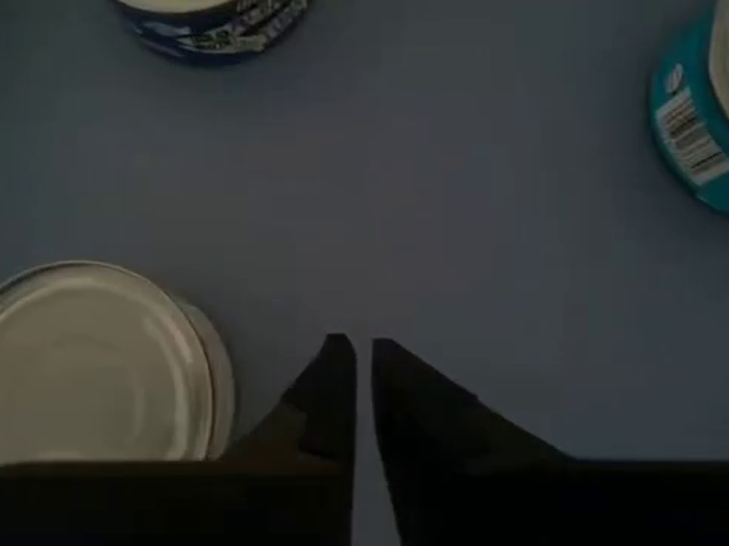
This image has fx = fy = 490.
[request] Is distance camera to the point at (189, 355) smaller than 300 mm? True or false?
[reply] true
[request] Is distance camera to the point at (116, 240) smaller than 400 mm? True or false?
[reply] true
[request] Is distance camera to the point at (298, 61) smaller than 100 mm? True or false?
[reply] false
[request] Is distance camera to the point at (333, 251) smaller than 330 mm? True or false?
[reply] true
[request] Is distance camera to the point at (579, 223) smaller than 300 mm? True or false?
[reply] true
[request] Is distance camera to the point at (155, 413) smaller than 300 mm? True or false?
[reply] true
